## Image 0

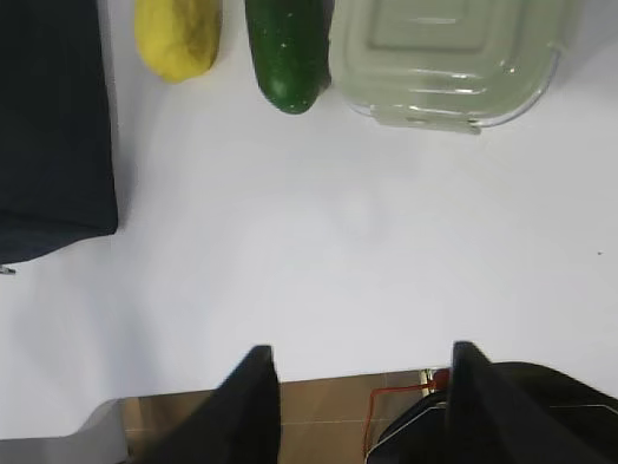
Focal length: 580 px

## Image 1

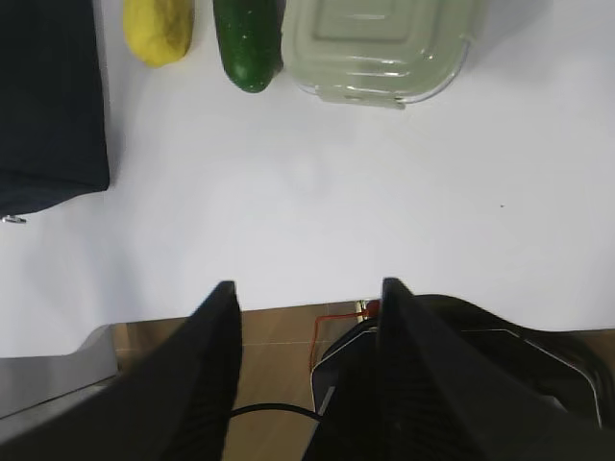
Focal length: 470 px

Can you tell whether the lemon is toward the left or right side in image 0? left
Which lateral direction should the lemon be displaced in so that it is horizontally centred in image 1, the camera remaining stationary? right
